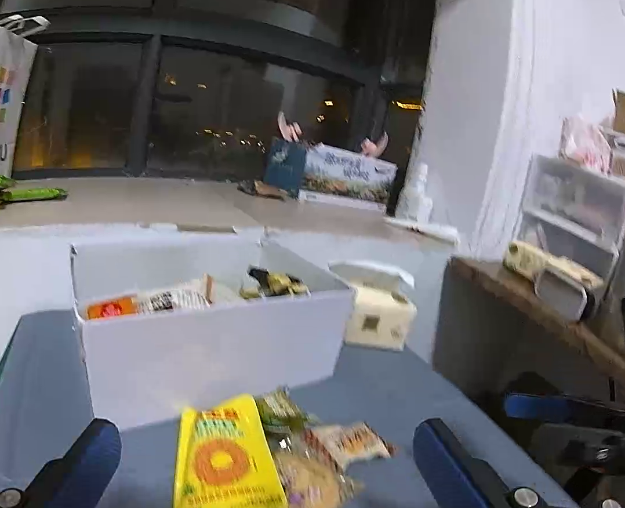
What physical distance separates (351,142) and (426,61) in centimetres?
41.1

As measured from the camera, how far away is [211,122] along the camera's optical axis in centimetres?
98.8

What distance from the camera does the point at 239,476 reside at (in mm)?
227

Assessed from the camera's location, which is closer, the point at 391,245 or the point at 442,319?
the point at 391,245

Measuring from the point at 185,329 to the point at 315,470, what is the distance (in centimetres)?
16.3

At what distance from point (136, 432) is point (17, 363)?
188 millimetres

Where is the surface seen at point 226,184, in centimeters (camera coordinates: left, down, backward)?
(23.8, -20.1, -98.1)

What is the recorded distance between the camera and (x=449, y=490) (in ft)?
0.251

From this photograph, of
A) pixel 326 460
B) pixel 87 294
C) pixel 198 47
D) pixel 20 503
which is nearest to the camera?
pixel 20 503

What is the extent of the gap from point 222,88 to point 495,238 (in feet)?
2.855

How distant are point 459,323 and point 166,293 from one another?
0.819 m

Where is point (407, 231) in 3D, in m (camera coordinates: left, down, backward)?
(-0.238, -0.062, -0.875)

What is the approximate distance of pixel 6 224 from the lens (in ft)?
1.218

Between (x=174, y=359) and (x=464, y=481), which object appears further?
(x=174, y=359)

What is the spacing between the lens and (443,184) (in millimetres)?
929

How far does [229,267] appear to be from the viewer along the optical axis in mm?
521

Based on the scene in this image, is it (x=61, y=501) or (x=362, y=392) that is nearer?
(x=61, y=501)

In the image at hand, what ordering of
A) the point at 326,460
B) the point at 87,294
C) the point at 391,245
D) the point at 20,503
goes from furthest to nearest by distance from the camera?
the point at 391,245
the point at 87,294
the point at 326,460
the point at 20,503

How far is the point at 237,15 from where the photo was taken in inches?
34.75

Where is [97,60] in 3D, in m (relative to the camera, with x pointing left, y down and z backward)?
(0.563, -0.579, -0.760)

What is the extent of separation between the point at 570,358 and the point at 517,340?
0.244 meters

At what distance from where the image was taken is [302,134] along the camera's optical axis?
3.737ft

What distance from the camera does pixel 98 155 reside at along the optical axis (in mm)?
861
